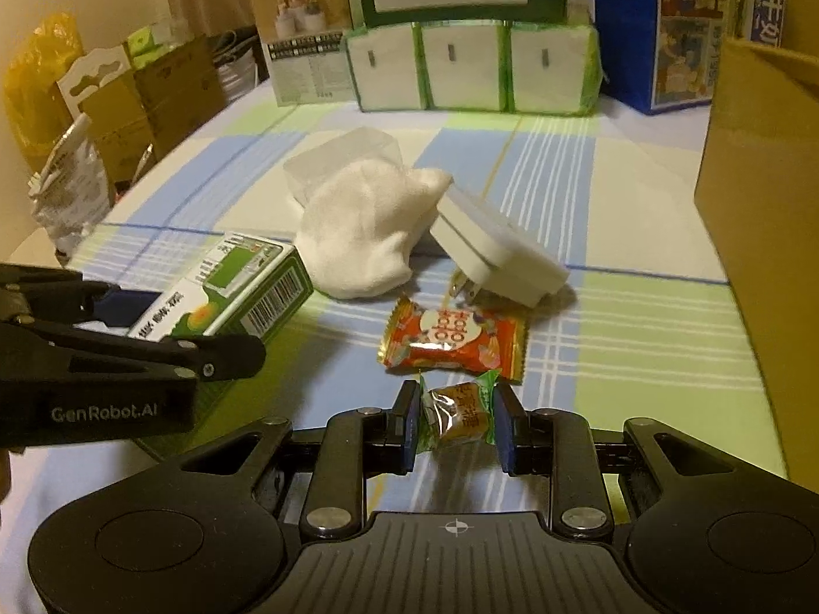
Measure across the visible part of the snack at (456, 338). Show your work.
Physical size ≈ 6.9 cm
Edges: (385, 331), (524, 346)
Size in pixels = √((524 − 385)² + (346 − 331)²) = 140 px
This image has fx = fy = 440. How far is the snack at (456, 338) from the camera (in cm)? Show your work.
Depth = focal length × physical size ÷ size in pixels = 440 × 6.9 ÷ 140 = 21.7 cm
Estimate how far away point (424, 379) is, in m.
0.209
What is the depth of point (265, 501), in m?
0.065
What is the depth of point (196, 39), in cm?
100.5
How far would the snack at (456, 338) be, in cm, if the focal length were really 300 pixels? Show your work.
Depth = focal length × physical size ÷ size in pixels = 300 × 6.9 ÷ 140 = 14.8 cm
